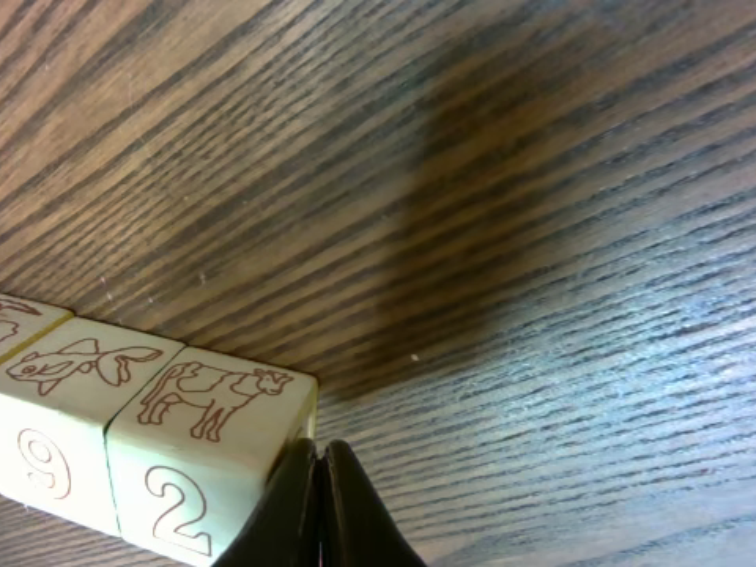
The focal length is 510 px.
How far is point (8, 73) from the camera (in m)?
0.10
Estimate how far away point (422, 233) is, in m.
0.09
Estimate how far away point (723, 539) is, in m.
0.09
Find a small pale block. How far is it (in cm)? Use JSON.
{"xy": [59, 391], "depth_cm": 9.5}
